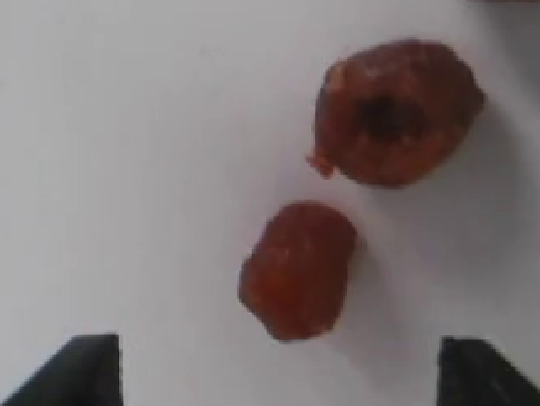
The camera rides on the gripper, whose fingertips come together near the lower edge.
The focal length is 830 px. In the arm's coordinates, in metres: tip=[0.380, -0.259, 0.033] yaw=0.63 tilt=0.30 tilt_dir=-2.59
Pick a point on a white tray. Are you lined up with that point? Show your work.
White tray: at (34, 78)
Going straight down, the gripper lands at: (339, 296)
Gap right in the image ≈ -0.068 m
Gap up in the image ≈ 0.032 m
Image right, in the arm's axes = (cos(yaw), sin(yaw)) = (cos(0.63), sin(0.63)) = (0.808, 0.589)
Image up, in the arm's axes = (-sin(yaw), cos(yaw)) = (-0.589, 0.808)
Move = gap right · image right + gap up · image up = -0.068 · (0.808, 0.589) + 0.032 · (-0.589, 0.808) = (-0.074, -0.014) m
Target = tip + move = (0.380, -0.259) + (-0.074, -0.014) = (0.306, -0.273) m
Distance to move = √((-0.074)² + (-0.014)²) = 0.075 m
Lined up (within 0.02 m)? 0.075 ≥ 0.02, so no
